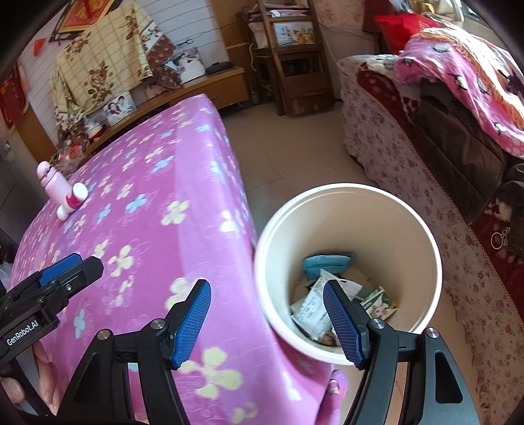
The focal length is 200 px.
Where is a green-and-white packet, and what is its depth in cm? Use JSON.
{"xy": [380, 302], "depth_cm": 29.1}
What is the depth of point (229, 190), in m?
0.252
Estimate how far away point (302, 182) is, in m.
0.833
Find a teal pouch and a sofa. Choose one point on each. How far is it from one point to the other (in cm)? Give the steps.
Teal pouch: at (327, 263), depth: about 42.4 cm
Sofa: at (410, 153), depth: about 42.1 cm
Offset in the image plane: about 39.0 cm
Depth offset = 42.4 - 42.1 = 0.3 cm
Straight-line distance = sqrt(offset in the image plane^2 + depth offset^2) = sqrt(39.0^2 + 0.3^2) = 39.0 cm
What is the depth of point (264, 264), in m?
0.258
